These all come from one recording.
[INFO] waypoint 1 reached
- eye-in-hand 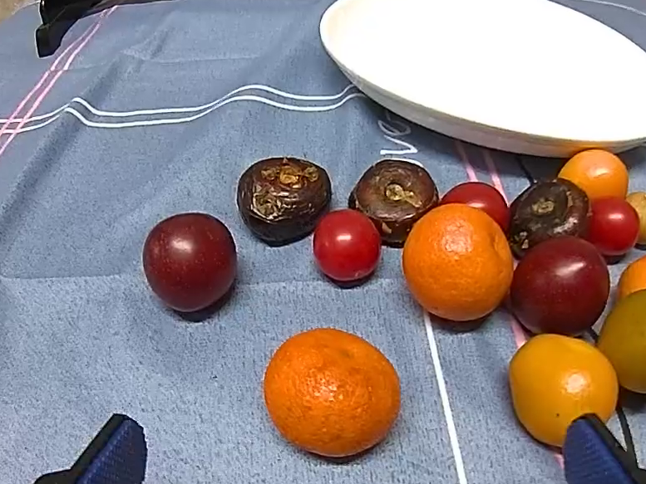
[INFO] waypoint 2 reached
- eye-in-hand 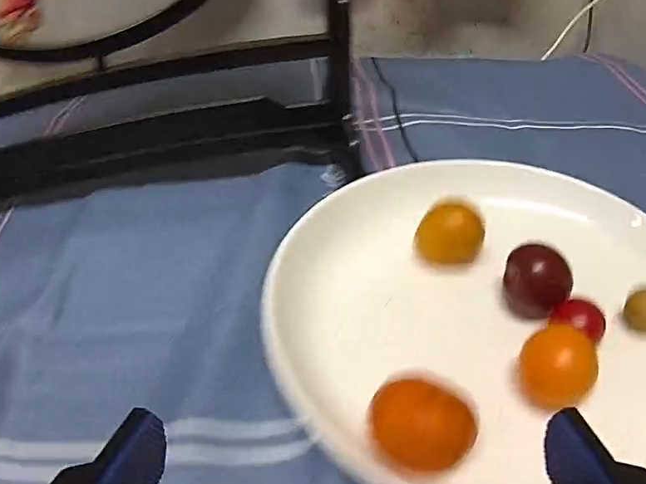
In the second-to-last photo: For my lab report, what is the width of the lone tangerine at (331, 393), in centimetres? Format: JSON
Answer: {"answer_cm": 4.3}
